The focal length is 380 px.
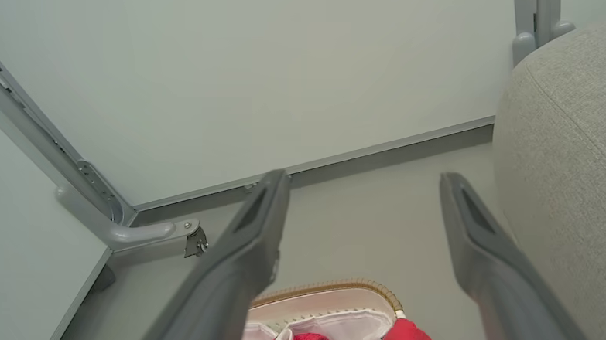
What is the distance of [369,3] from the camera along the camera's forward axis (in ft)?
2.13

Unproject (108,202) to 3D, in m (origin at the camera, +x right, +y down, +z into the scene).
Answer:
(-0.478, 0.080, 0.999)

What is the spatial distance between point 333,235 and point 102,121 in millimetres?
558

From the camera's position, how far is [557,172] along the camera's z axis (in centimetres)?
30.0

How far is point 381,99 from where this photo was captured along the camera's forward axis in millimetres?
750

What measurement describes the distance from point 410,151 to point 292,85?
0.32m

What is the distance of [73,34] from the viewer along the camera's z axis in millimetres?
762

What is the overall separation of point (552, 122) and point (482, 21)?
0.39 metres

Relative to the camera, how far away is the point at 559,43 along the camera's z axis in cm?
38.0

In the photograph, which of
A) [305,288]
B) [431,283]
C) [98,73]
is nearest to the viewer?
[305,288]

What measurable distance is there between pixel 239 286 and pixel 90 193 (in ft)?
3.29

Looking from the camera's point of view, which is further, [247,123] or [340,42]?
[247,123]

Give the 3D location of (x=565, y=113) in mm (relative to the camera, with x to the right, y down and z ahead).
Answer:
(232, -51, 310)

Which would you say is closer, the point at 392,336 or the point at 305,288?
the point at 392,336

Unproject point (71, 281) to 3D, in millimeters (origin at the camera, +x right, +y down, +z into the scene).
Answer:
(-463, 225, 808)

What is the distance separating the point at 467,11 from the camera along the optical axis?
631 mm

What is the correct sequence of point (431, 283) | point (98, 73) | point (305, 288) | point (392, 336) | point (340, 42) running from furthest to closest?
point (98, 73)
point (340, 42)
point (431, 283)
point (305, 288)
point (392, 336)

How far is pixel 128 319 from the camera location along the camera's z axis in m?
0.83

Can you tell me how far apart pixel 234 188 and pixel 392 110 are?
0.46 meters

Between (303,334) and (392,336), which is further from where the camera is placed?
(303,334)

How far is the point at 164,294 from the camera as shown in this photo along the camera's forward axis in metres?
0.84

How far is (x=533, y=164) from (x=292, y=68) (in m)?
0.50

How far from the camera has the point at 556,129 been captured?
0.31 m
